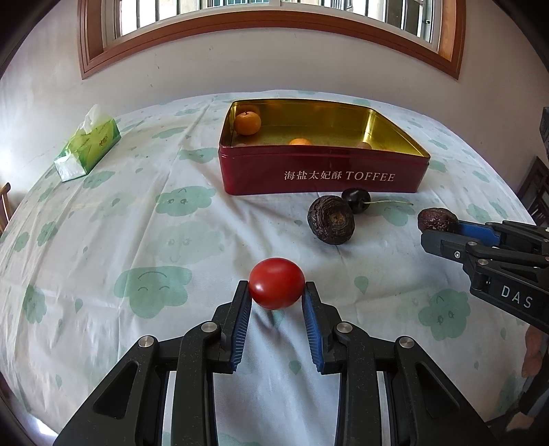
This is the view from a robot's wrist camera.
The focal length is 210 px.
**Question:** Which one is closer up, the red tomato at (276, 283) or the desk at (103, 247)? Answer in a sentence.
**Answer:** That would be the red tomato.

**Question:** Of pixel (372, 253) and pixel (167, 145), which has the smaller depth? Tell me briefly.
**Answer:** Should be pixel (372, 253).

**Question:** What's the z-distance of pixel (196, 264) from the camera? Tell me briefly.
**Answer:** 5.9 in from the camera.

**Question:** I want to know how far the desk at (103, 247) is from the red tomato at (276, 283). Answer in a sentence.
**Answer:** It comes to 6.9 in.

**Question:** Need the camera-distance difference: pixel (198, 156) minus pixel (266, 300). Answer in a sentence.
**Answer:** Pixel (198, 156) sits 5.8 in further back.

